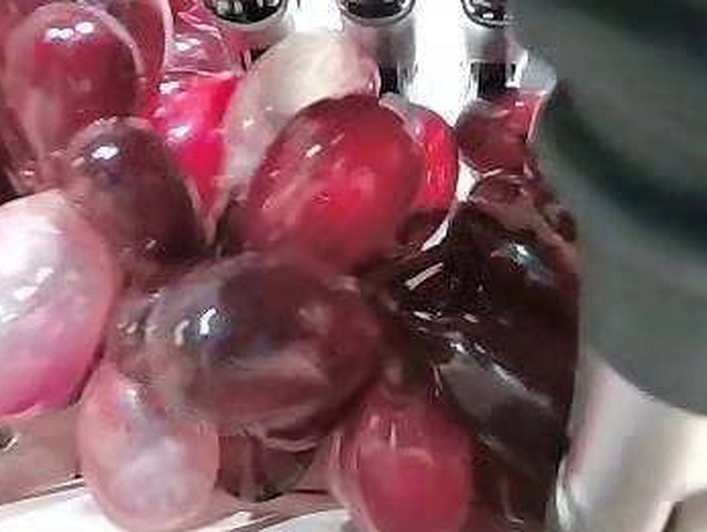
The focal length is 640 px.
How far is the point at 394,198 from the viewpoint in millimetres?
96

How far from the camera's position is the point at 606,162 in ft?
0.195

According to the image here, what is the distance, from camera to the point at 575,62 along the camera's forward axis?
58 millimetres

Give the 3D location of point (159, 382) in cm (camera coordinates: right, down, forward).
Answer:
(-2.5, 1.5, 8.6)

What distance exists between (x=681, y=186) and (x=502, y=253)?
4.9 cm

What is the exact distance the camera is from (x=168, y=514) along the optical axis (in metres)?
0.099

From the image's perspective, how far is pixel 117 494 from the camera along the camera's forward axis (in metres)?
0.099

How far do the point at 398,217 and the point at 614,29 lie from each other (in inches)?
1.89

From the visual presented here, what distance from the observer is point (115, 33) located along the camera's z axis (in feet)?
0.408

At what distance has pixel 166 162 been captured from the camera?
0.106m

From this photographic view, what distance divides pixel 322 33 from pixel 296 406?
0.251 feet

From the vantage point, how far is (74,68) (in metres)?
0.120

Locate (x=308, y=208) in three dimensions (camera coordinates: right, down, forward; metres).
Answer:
(-0.006, -0.008, 0.093)

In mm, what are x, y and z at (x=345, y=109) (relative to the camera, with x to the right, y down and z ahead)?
(-1, -22, 95)

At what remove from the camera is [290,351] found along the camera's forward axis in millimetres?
84

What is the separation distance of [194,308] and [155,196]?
0.089 ft
